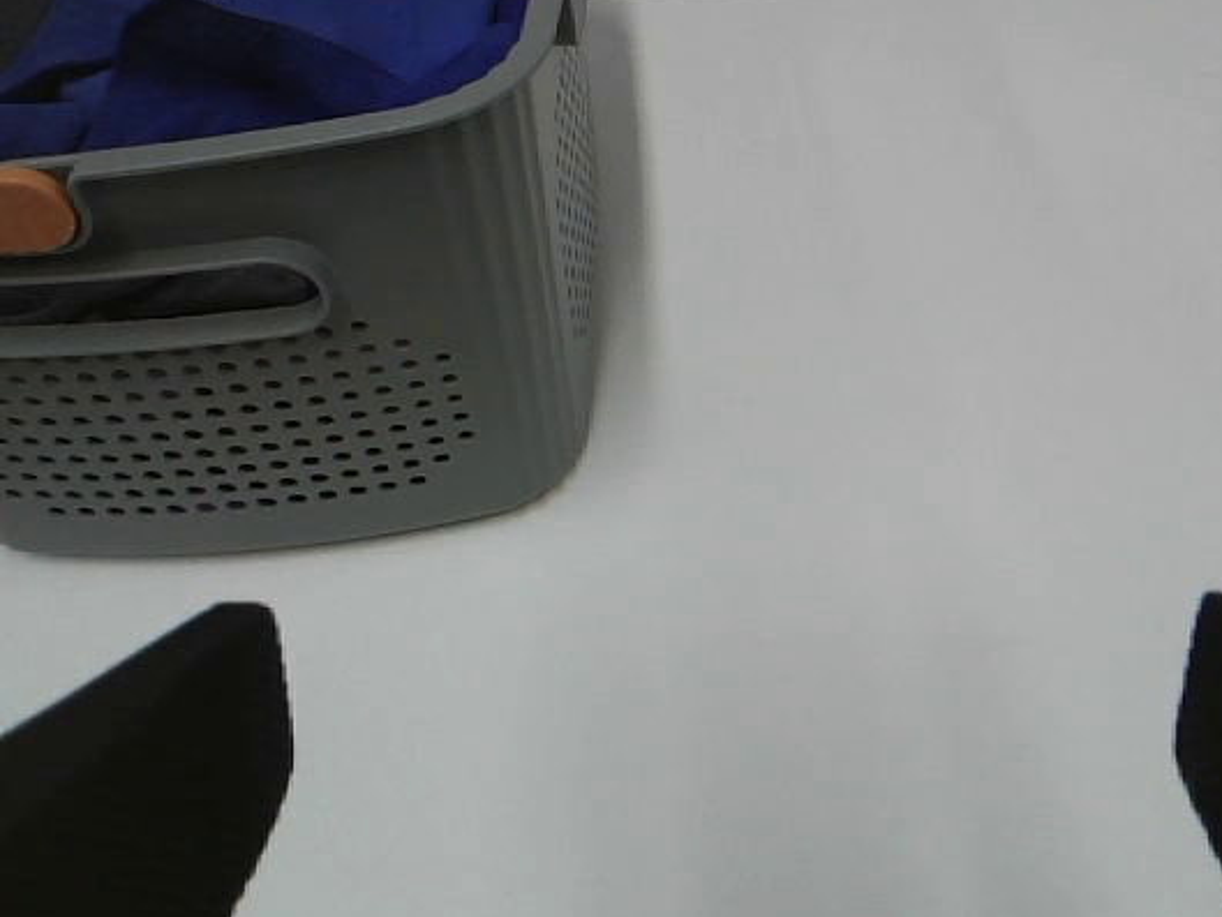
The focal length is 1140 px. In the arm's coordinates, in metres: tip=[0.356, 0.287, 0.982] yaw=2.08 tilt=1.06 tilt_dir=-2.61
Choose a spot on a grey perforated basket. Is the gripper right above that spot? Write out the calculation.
Grey perforated basket: pixel (419, 396)
Where the gripper would land: below the picture
Error right in the picture ≈ -0.103 m
Error up in the picture ≈ 0.181 m
Picture right, in the arm's axes = (cos(yaw), sin(yaw)) = (cos(2.08), sin(2.08)) = (-0.487, 0.873)
Picture up, in the arm's axes = (-sin(yaw), cos(yaw)) = (-0.873, -0.487)
Move = error right × picture right + error up × picture up = -0.103 × (-0.487, 0.873) + 0.181 × (-0.873, -0.487) = (-0.108, -0.178) m
New position = tip + move = (0.356, 0.287) + (-0.108, -0.178) = (0.248, 0.109) m
Distance to move = √((-0.108)² + (-0.178)²) = 0.208 m
Lined up (within 0.02 m)? 0.208 ≥ 0.02, so no
